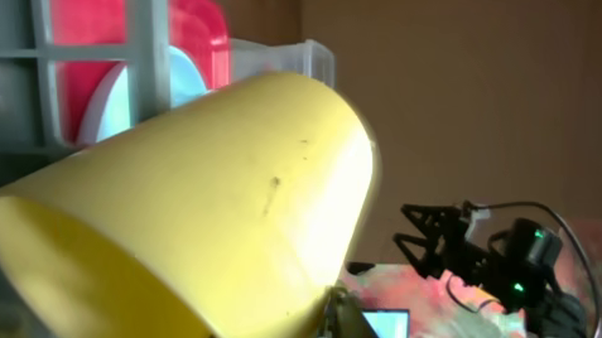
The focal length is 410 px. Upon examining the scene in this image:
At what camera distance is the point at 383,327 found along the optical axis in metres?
2.651

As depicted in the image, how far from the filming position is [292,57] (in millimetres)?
421

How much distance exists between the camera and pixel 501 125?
964mm

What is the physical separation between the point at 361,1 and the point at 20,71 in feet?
3.005

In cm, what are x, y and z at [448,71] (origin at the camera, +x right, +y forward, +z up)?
(34.4, 95.0, 22.8)

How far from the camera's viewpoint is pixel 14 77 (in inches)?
5.14

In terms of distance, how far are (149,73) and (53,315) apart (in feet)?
0.255

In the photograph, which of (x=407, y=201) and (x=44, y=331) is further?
(x=407, y=201)

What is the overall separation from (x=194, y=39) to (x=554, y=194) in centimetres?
95.5

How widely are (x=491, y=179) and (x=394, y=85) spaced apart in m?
0.332

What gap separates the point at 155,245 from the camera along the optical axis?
7.7 centimetres

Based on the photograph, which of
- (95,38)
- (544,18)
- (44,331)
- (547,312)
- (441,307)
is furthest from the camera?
(441,307)

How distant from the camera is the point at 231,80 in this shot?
0.449m

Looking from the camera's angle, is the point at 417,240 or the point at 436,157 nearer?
the point at 417,240

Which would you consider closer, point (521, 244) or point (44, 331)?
point (44, 331)

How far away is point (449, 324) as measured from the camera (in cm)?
260.4

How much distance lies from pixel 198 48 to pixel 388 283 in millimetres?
2504

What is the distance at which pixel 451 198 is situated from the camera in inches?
40.12

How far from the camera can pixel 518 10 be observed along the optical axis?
0.900 m

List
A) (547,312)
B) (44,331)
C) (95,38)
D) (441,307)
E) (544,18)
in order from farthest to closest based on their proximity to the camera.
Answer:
(441,307) > (544,18) > (547,312) > (95,38) > (44,331)

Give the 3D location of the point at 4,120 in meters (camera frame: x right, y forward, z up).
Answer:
(-0.099, 0.135, 0.016)

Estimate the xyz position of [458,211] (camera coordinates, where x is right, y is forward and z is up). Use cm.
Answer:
(24.8, 64.4, -6.6)

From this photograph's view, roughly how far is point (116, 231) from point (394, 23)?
966 millimetres
